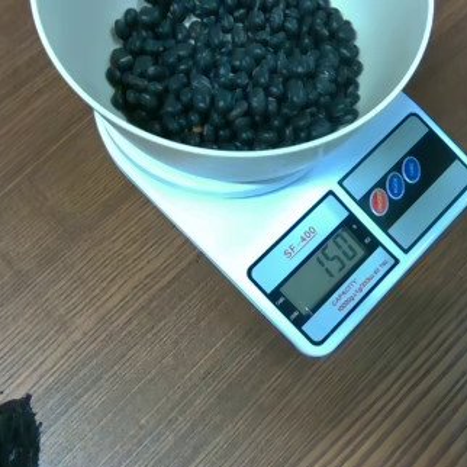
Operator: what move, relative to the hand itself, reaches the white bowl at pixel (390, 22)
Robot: Right by 6.0 centimeters / up by 7.7 centimeters / forward by 18.3 centimeters.
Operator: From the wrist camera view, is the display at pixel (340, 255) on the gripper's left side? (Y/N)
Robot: N.
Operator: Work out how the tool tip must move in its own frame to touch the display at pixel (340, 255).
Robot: Right by 4.0 centimeters / down by 3.8 centimeters / forward by 16.2 centimeters.
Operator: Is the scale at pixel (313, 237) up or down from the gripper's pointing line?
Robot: Down.
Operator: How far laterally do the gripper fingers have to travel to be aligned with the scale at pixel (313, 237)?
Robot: Right by 2.5 centimeters.
